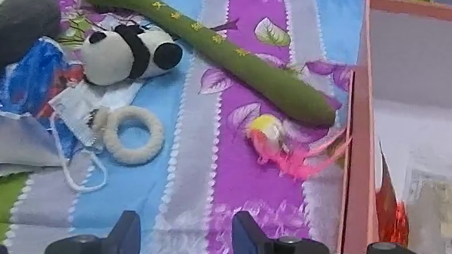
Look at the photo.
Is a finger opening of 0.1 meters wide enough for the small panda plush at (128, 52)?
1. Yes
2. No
1

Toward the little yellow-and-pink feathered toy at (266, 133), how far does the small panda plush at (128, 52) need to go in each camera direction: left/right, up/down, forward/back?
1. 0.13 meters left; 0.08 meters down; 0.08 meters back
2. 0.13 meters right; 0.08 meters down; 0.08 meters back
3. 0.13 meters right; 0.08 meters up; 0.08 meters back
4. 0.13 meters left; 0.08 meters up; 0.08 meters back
2

